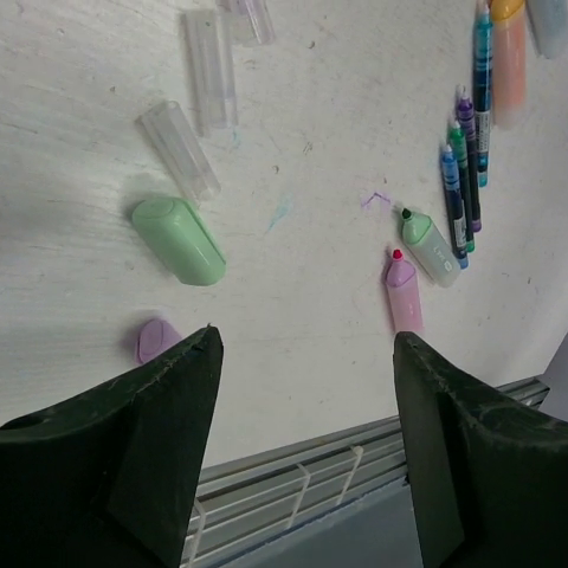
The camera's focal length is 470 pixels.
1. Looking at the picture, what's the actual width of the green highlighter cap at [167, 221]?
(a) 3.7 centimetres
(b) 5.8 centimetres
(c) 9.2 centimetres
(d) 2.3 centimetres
d
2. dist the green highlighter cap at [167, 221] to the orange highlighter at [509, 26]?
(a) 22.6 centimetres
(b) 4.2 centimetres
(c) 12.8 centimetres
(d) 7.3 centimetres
a
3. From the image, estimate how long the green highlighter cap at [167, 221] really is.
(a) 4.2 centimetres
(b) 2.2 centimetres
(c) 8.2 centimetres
a
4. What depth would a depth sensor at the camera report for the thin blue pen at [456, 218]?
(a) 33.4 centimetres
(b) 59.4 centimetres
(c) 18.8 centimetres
a
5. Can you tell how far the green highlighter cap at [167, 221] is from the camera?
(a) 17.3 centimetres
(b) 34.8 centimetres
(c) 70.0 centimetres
a
